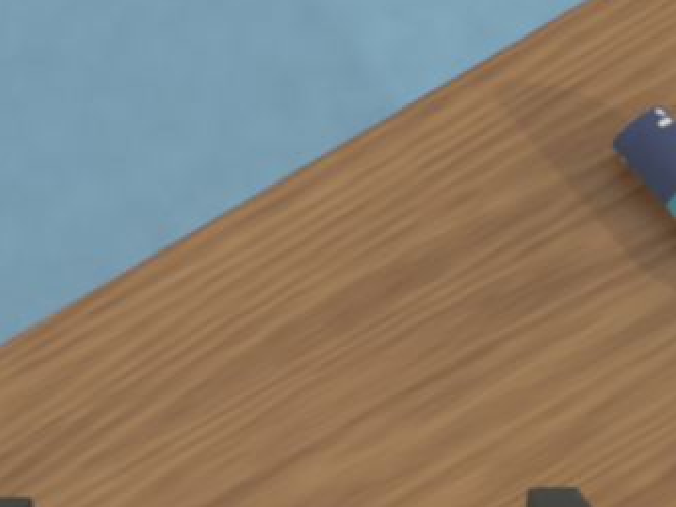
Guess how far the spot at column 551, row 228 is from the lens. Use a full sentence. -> Looking through the camera, the spot at column 551, row 228 is about 25.7 centimetres away.
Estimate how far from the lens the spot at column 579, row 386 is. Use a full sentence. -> The distance between the lens and the spot at column 579, row 386 is 24.2 centimetres.
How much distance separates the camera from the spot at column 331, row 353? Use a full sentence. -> The distance from the camera to the spot at column 331, row 353 is 26.0 centimetres.
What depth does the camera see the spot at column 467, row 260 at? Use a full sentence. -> From where the picture was taken, the spot at column 467, row 260 is about 25.9 centimetres away.
